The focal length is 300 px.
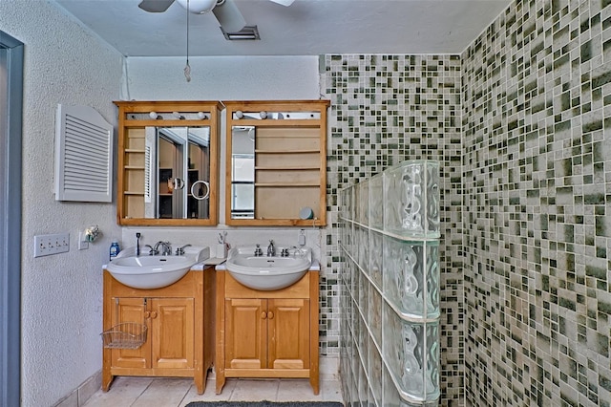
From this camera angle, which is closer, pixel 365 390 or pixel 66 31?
pixel 365 390

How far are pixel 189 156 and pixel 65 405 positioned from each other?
179 centimetres

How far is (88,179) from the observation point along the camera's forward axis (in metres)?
2.06

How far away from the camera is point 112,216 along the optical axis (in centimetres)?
234

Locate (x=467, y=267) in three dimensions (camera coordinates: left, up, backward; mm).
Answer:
(-1141, -454, -2135)

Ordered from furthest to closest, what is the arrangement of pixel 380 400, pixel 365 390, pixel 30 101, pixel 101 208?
1. pixel 101 208
2. pixel 30 101
3. pixel 365 390
4. pixel 380 400

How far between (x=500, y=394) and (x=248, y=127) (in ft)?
7.85

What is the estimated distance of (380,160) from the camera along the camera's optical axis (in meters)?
2.36

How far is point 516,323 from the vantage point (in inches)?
62.3

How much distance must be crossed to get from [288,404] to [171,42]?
2640 mm

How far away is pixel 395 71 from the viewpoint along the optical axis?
2354 millimetres

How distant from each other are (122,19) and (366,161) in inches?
74.6

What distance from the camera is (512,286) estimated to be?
1.62 metres

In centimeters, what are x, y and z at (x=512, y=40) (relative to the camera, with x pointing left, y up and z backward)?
(-113, 89, -165)

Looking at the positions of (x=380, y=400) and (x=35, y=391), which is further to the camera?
(x=35, y=391)

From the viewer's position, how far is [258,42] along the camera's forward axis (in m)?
2.20

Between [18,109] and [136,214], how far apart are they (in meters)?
1.02

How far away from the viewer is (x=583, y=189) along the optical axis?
3.89 feet

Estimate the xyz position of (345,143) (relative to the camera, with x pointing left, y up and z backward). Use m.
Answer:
(-0.31, 0.47, -2.39)

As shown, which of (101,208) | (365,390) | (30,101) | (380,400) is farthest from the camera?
(101,208)

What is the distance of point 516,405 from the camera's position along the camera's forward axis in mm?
1559

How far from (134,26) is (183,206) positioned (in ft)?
4.18
